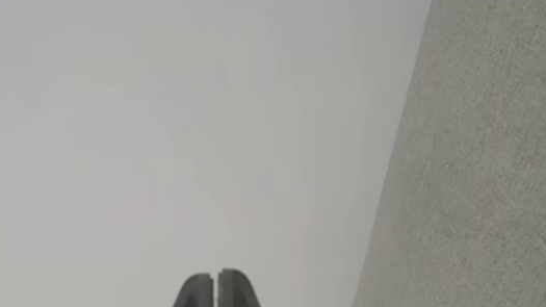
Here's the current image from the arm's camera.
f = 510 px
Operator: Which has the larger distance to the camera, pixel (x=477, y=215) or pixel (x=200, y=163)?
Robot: pixel (x=200, y=163)
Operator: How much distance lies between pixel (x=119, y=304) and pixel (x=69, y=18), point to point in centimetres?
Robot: 36.8
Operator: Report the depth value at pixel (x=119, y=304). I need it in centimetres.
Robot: 65.6
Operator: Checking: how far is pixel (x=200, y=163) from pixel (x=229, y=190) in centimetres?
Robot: 5.2
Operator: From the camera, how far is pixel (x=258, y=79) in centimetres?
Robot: 58.5
